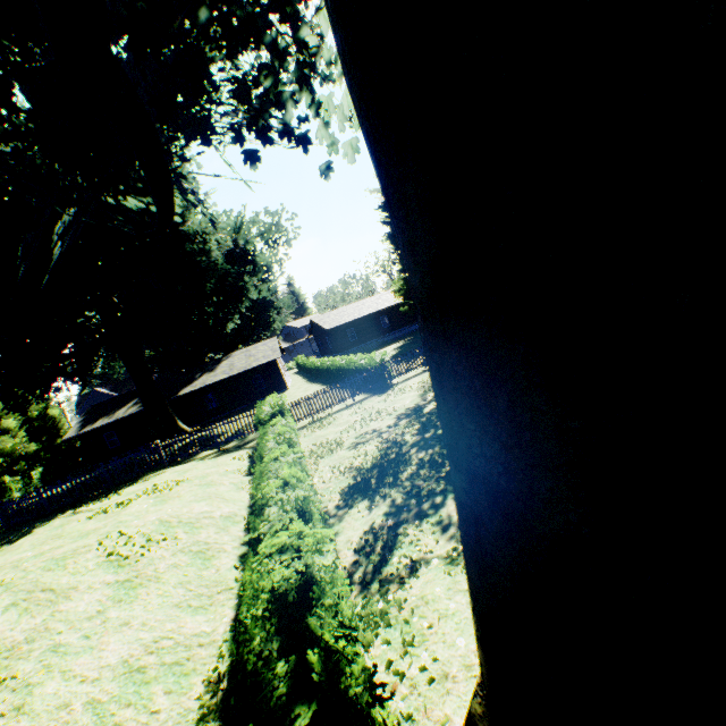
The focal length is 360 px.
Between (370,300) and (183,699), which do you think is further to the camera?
(370,300)

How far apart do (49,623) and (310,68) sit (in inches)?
445

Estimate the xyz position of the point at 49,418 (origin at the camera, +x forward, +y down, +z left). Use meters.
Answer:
(43.88, 6.65, 37.91)

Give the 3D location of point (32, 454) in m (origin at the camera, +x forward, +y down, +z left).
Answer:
(34.78, 8.75, 31.68)

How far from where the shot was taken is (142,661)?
564cm

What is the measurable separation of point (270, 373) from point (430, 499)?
105 ft

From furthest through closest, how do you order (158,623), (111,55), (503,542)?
(158,623)
(111,55)
(503,542)

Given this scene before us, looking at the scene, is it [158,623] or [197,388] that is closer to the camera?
[158,623]

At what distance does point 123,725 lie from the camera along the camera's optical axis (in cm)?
477

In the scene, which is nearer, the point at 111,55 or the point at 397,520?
the point at 111,55

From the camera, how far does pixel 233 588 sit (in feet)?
24.0

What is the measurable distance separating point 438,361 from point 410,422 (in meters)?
12.1

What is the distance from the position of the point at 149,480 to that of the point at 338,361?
16.1 metres

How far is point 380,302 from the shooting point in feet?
164

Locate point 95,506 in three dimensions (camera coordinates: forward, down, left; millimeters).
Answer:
(12445, 4920, 9159)

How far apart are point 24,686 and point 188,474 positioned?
8962mm

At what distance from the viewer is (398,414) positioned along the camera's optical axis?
592 inches

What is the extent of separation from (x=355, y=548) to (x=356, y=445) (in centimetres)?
611

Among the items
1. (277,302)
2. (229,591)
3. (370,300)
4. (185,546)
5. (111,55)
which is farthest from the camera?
(277,302)

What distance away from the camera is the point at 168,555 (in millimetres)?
8094

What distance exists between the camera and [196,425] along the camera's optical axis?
37.0 m

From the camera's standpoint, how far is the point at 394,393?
745 inches

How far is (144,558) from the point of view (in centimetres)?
783
